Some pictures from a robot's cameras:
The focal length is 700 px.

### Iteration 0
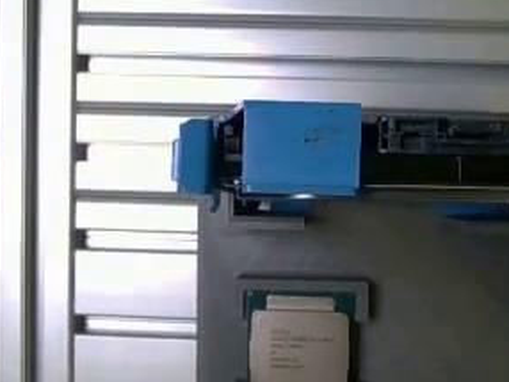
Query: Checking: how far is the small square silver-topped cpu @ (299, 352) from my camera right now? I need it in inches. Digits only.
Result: 11.4
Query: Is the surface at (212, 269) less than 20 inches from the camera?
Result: Yes
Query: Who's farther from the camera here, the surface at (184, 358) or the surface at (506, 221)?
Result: surface at (184, 358)
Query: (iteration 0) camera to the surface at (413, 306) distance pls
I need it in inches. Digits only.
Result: 11.8
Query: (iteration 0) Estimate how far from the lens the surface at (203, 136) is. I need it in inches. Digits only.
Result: 5.8

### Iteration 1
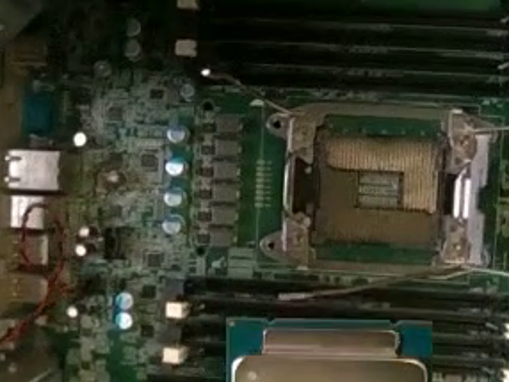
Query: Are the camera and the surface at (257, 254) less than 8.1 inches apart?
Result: No
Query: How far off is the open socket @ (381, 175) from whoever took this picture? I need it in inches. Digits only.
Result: 12.4

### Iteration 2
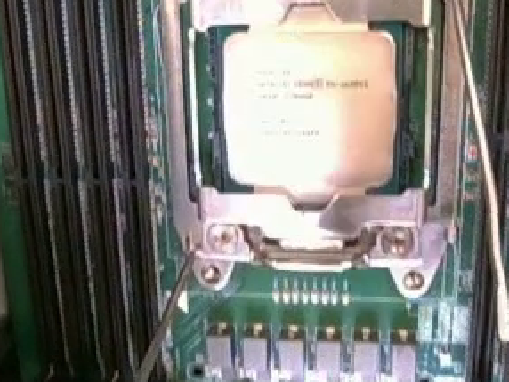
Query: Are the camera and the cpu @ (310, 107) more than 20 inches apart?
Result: No
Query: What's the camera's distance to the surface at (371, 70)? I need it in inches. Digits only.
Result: 6.7

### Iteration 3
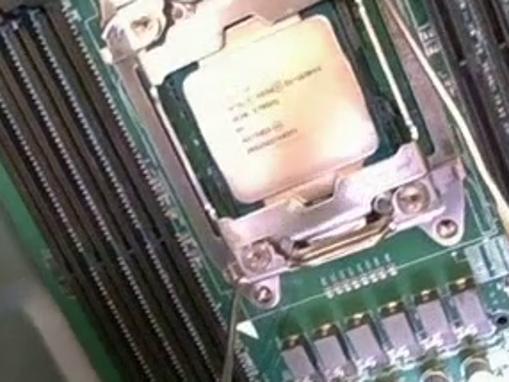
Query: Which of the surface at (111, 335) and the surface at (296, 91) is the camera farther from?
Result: surface at (111, 335)
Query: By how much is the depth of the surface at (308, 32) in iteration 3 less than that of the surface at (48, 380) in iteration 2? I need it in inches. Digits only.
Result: 1.3
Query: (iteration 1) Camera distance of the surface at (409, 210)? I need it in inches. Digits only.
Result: 12.3
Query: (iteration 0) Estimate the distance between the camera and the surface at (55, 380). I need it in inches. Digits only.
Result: 12.5
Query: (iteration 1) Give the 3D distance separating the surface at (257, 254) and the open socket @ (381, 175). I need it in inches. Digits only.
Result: 2.7
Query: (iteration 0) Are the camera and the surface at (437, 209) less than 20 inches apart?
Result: Yes
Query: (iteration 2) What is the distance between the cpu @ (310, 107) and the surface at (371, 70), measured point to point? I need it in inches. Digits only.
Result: 0.7
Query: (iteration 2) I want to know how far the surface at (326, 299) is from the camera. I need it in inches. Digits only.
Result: 7.7
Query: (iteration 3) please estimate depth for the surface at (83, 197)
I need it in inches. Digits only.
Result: 8.2
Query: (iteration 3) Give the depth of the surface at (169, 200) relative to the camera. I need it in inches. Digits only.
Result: 8.1
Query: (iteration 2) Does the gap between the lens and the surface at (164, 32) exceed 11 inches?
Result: No
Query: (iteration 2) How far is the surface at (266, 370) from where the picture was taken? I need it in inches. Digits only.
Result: 8.0
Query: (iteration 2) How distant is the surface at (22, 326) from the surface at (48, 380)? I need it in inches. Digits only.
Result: 0.7
